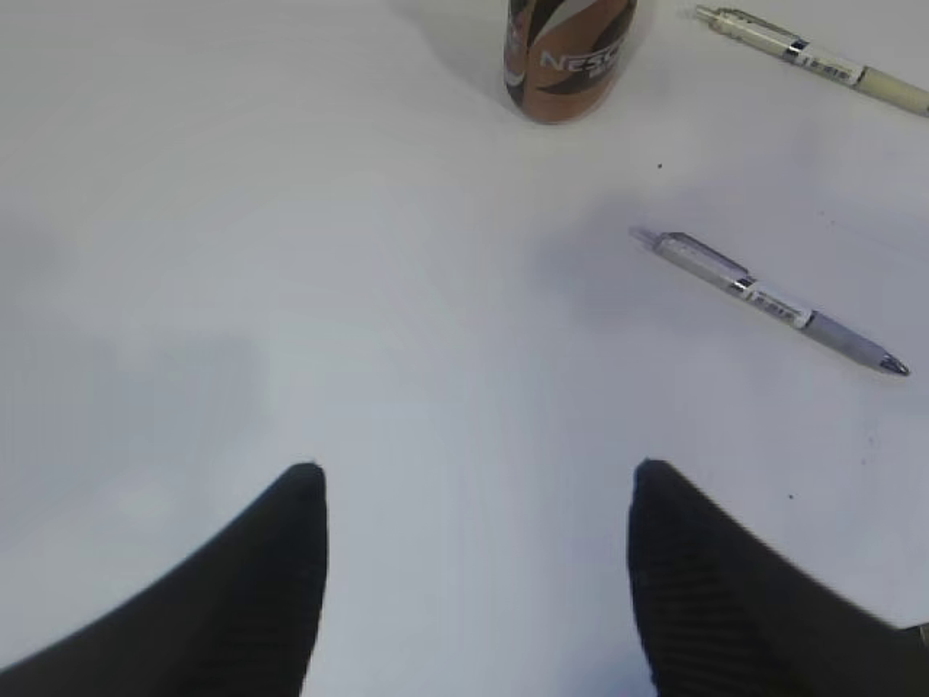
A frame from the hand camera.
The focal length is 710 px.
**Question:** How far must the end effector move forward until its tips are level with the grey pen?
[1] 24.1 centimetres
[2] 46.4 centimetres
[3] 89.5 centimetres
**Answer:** 1

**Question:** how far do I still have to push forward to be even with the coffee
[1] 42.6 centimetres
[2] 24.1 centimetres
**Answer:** 2

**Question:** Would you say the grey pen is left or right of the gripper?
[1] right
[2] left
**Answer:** 1

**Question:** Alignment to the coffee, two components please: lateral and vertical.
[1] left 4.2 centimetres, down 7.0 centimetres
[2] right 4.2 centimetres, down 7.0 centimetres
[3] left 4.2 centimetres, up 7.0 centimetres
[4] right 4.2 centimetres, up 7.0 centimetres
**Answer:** 4

